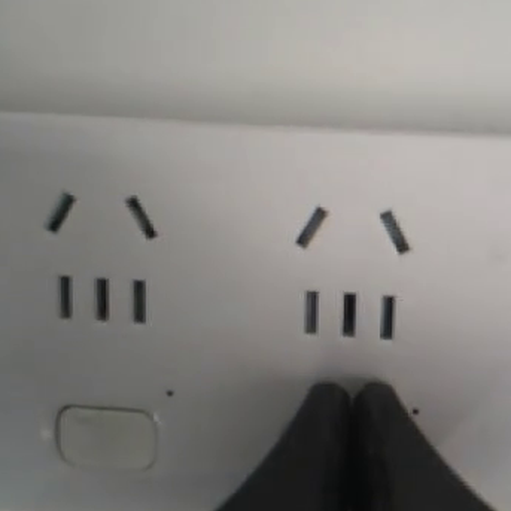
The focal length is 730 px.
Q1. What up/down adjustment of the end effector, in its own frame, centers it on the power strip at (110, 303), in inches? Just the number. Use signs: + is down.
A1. -1.1

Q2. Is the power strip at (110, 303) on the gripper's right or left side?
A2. left

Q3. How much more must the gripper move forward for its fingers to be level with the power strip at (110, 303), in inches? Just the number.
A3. 0.4

